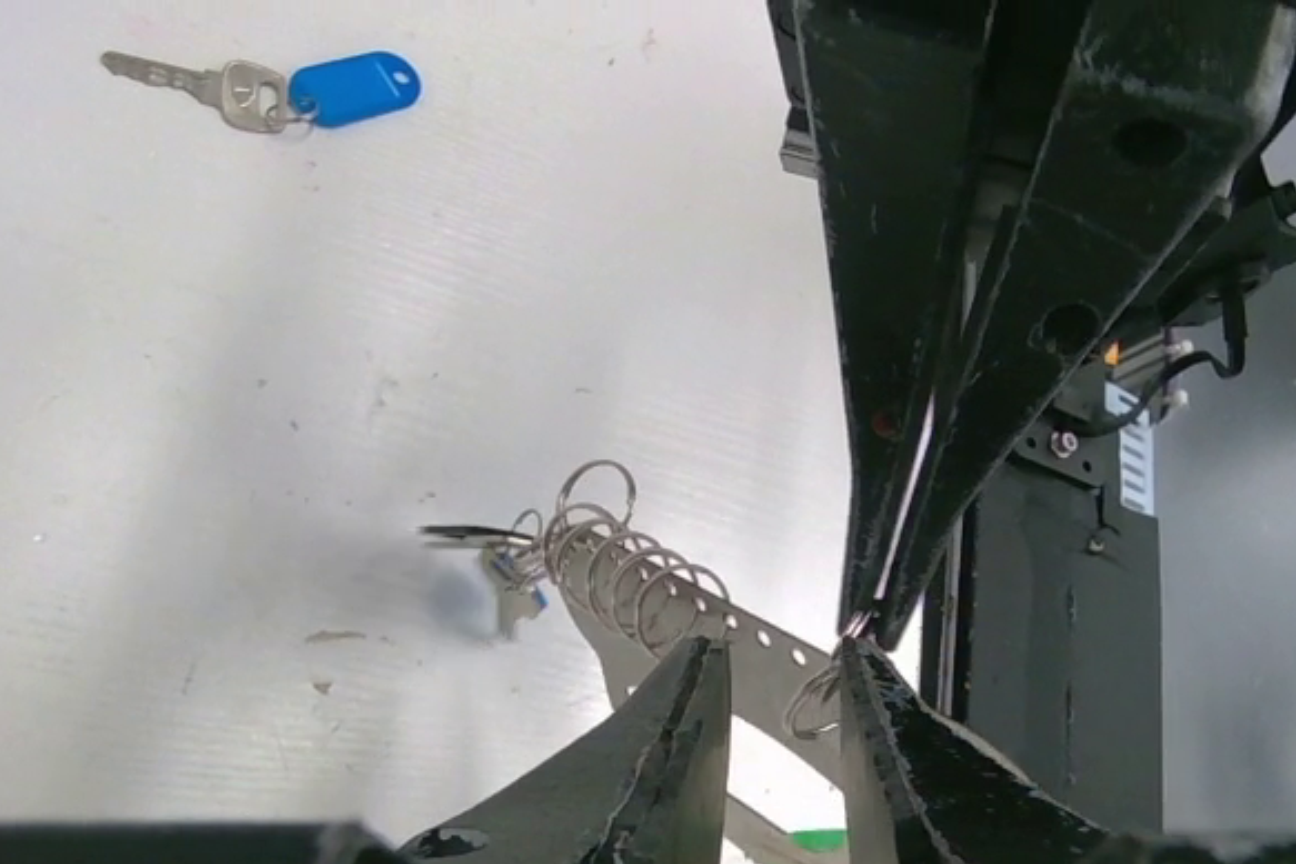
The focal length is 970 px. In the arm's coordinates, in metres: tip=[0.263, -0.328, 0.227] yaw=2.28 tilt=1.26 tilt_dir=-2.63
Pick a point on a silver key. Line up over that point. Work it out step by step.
Silver key: pixel (241, 89)
Spot straight below the gripper: (466, 767)
Error right in the image ≈ -0.105 m
Error up in the image ≈ 0.220 m
Image right, in the arm's axes = (cos(yaw), sin(yaw)) = (cos(2.28), sin(2.28)) = (-0.651, 0.759)
Image up, in the arm's axes = (-sin(yaw), cos(yaw)) = (-0.759, -0.651)
Move = error right × image right + error up × image up = -0.105 × (-0.651, 0.759) + 0.220 × (-0.759, -0.651) = (-0.099, -0.223) m
Target = tip + move = (0.263, -0.328) + (-0.099, -0.223) = (0.164, -0.551) m
Length of the move = √((-0.099)² + (-0.223)²) = 0.244 m
Lined up already (within 0.02 m)? 0.244 ≥ 0.02, so no
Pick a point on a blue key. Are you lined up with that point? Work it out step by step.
Blue key: pixel (345, 89)
Spot straight below the gripper: (466, 767)
Error right in the image ≈ -0.073 m
Error up in the image ≈ 0.231 m
Image right, in the arm's axes = (cos(yaw), sin(yaw)) = (cos(2.28), sin(2.28)) = (-0.651, 0.759)
Image up, in the arm's axes = (-sin(yaw), cos(yaw)) = (-0.759, -0.651)
Move = error right × image right + error up × image up = -0.073 × (-0.651, 0.759) + 0.231 × (-0.759, -0.651) = (-0.128, -0.206) m
Target = tip + move = (0.263, -0.328) + (-0.128, -0.206) = (0.135, -0.534) m
Length of the move = √((-0.128)² + (-0.206)²) = 0.243 m
Lined up (within 0.02 m)? 0.243 ≥ 0.02, so no
